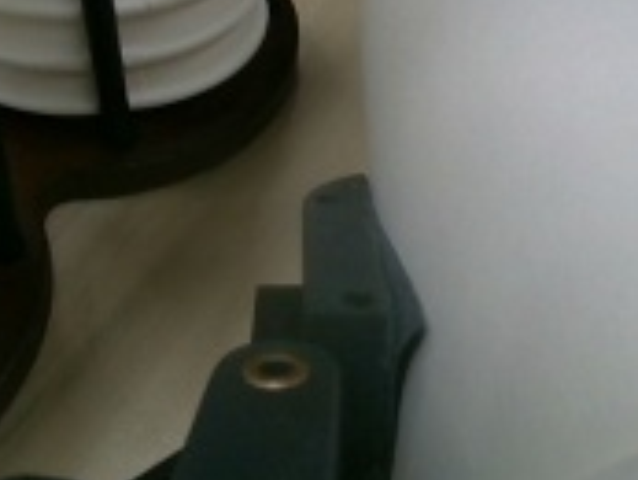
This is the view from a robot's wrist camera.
From the camera's viewpoint, is the surface at x=606, y=230 closer in than the surface at x=437, y=57?

yes

Could you estimate how far the surface at x=510, y=252 is from the camera? No need to be exact.

7 cm

What depth would a depth sensor at the camera report for the surface at x=569, y=260? No need to be exact.

7 cm

